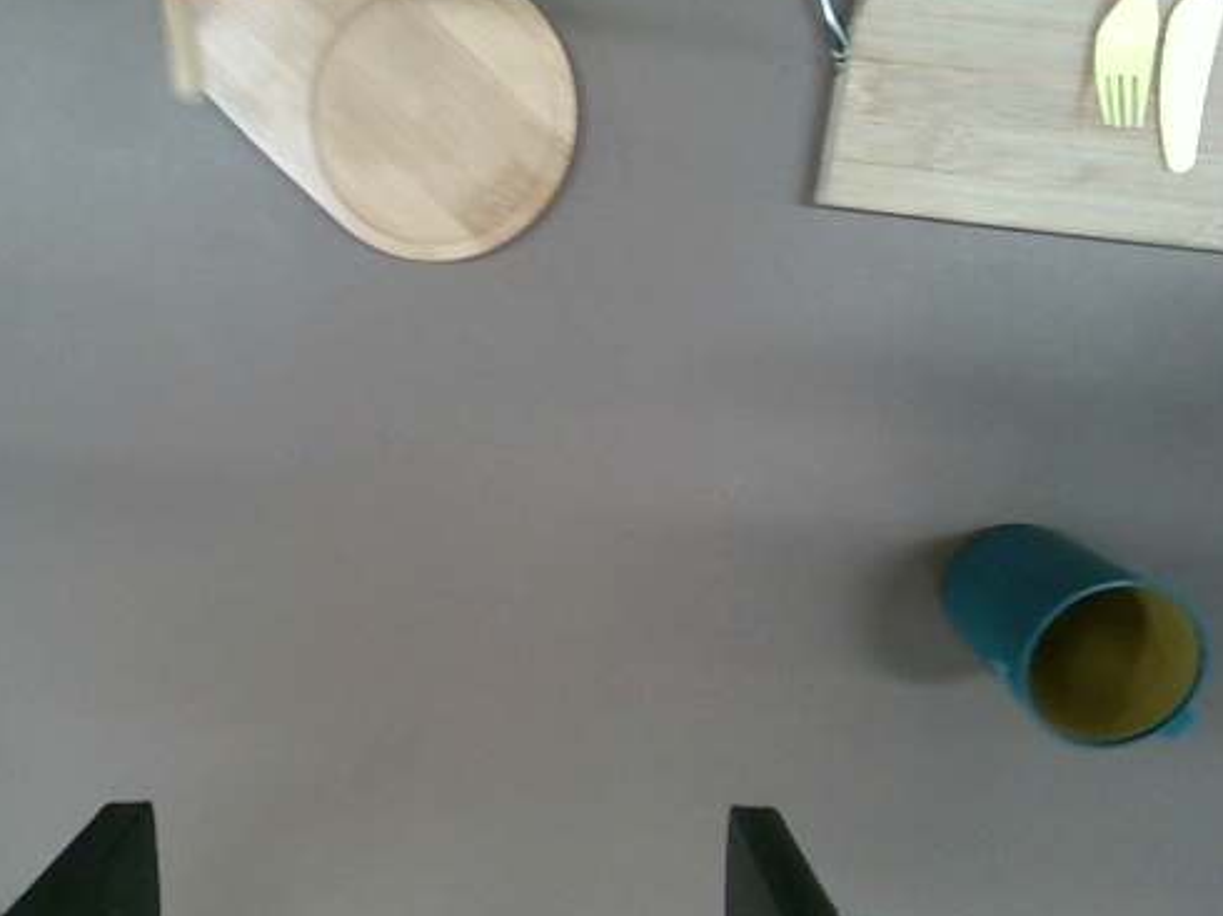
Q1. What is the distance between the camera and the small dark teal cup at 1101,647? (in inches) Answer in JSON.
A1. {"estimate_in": 19.3}

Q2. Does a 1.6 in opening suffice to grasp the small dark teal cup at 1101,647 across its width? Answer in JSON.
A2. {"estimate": false}

